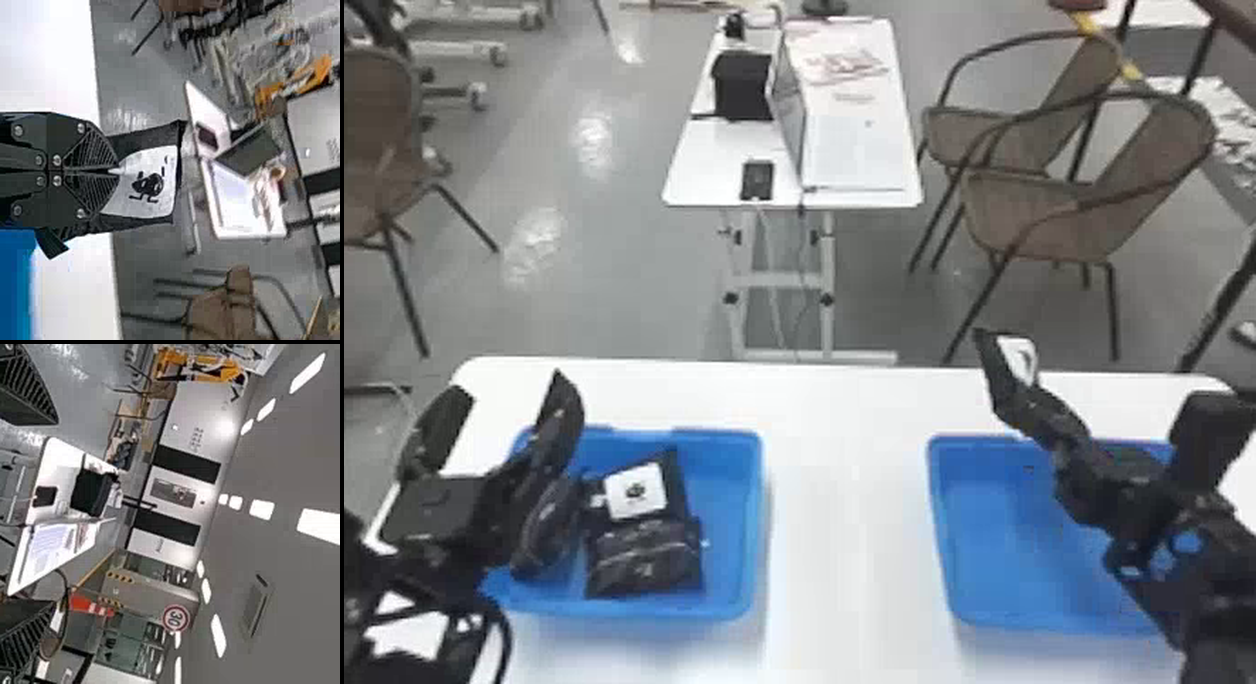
### Along the viewing direction, how far away is the surface at (283, 44)?
Roughly 13ft

### I'm wondering how far the surface at (255, 63) is from the surface at (319, 131).
Roughly 11ft

### For the log: distance between the surface at (169, 50) and the surface at (118, 247)?
Roughly 7ft

### farther from camera: the surface at (255, 63) than the surface at (315, 184)?
No

